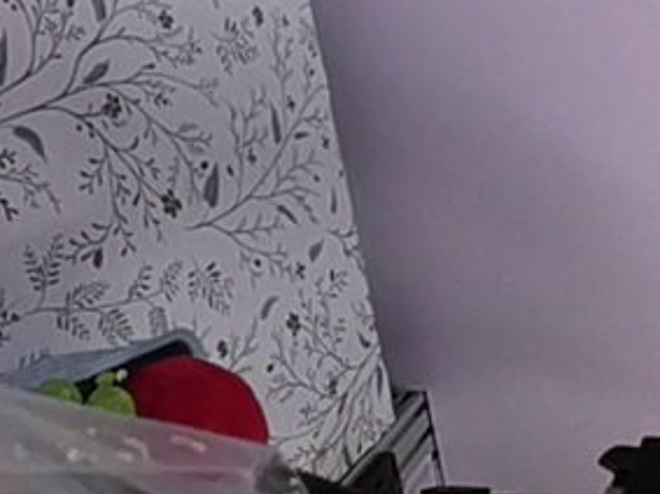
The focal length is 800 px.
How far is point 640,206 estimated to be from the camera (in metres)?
0.690

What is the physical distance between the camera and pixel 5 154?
38.4cm

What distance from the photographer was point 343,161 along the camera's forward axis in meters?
0.798

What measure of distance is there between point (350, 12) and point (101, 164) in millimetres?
398

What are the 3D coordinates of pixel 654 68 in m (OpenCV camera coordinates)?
(0.290, -0.157, 0.659)

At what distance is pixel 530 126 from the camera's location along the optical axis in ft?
2.353

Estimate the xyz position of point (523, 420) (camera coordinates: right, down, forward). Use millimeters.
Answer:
(195, 179, 782)

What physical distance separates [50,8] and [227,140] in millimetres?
181

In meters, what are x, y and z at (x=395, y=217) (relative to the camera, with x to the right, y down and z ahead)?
(0.065, -0.029, 0.792)

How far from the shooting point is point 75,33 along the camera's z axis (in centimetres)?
43.9

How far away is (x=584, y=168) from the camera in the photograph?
70.4 cm

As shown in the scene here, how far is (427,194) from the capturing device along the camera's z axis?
77.3 centimetres

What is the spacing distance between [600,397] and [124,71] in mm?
541

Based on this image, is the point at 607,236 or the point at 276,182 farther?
the point at 607,236

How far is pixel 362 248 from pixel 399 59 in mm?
194

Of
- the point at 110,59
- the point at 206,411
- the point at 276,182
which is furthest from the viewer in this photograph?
the point at 276,182

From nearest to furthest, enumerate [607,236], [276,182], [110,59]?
[110,59]
[276,182]
[607,236]

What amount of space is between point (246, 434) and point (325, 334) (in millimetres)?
340

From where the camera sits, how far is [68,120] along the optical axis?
427 mm

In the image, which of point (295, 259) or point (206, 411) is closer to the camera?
point (206, 411)

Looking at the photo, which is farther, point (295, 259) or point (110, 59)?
point (295, 259)

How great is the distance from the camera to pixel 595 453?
0.761 m

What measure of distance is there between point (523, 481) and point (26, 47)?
0.649m
